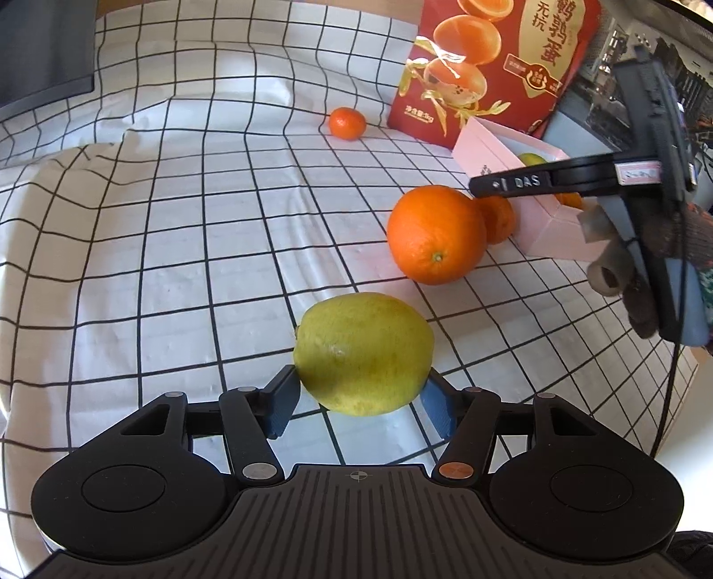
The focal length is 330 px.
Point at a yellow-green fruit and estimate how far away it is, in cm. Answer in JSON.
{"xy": [362, 348], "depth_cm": 12.3}
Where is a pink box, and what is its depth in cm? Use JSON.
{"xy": [548, 230], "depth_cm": 27.8}
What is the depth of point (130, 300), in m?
0.173
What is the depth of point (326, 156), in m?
0.334
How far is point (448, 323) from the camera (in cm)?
22.2
